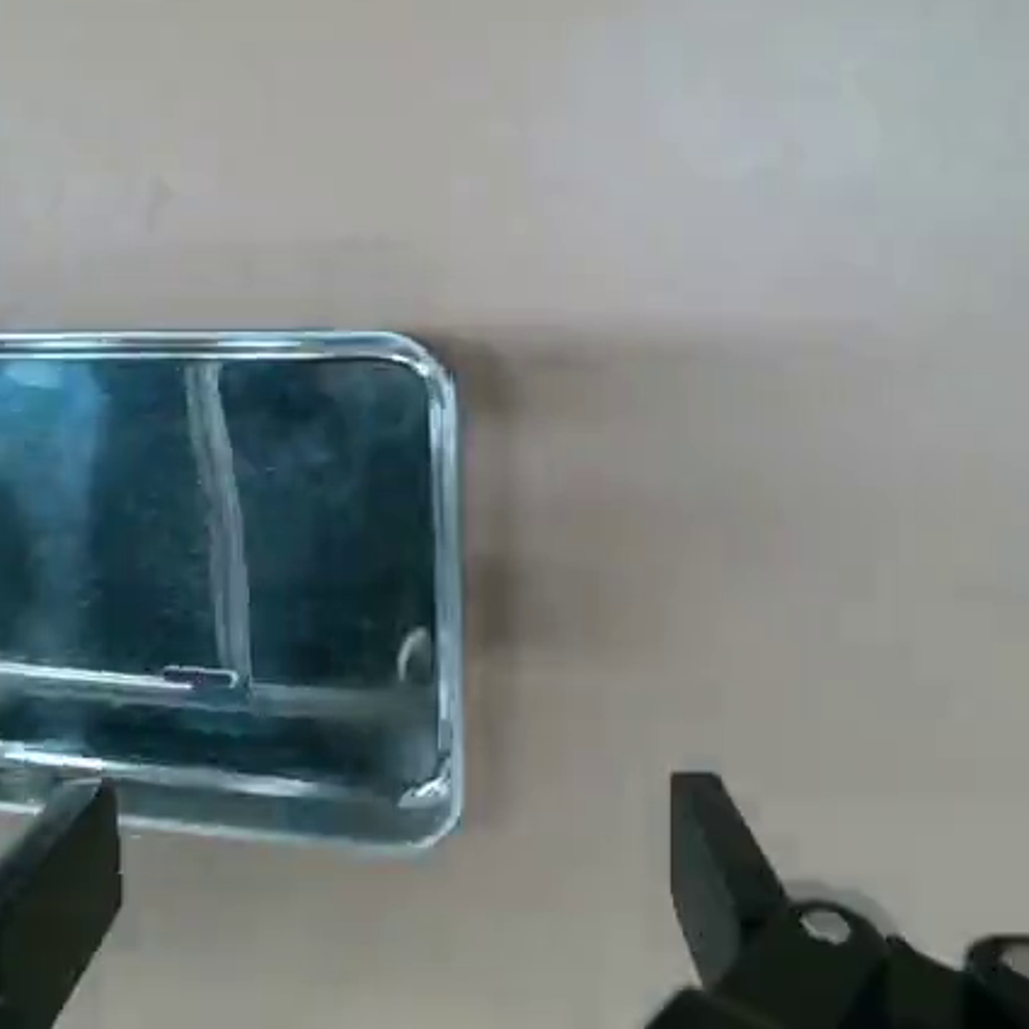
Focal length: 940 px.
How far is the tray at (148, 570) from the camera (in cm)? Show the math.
True size ≈ 20.6 cm
Edge pixels: (134, 332), (134, 824)
Size in the image = 824 - 332 = 492 px
Depth = focal length × true size / size in the image = 940 × 20.6 / 492 = 39.4 cm
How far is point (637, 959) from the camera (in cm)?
38.6
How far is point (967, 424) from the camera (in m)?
0.319
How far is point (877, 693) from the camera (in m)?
0.344
